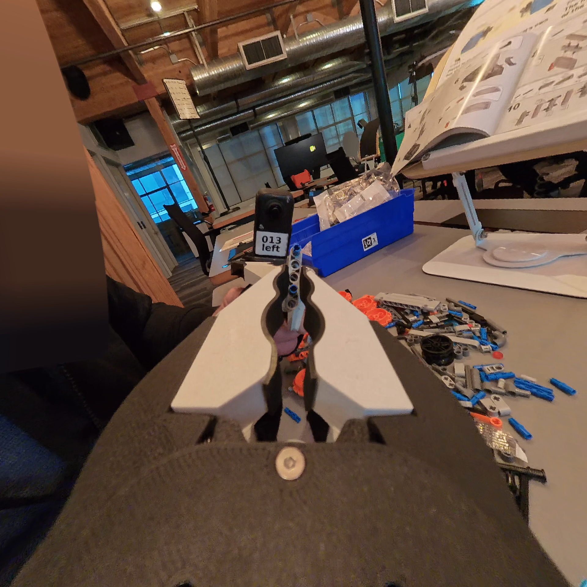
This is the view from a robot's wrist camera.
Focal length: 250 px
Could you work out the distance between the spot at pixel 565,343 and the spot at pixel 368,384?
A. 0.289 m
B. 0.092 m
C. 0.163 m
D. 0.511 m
A
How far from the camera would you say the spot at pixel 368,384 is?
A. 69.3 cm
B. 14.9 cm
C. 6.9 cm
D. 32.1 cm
C
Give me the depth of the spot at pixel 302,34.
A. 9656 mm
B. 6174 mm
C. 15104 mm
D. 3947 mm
D
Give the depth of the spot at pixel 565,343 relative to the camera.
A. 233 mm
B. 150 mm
A
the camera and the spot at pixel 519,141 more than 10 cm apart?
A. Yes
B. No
A
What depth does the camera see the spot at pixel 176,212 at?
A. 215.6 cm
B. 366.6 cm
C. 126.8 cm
A
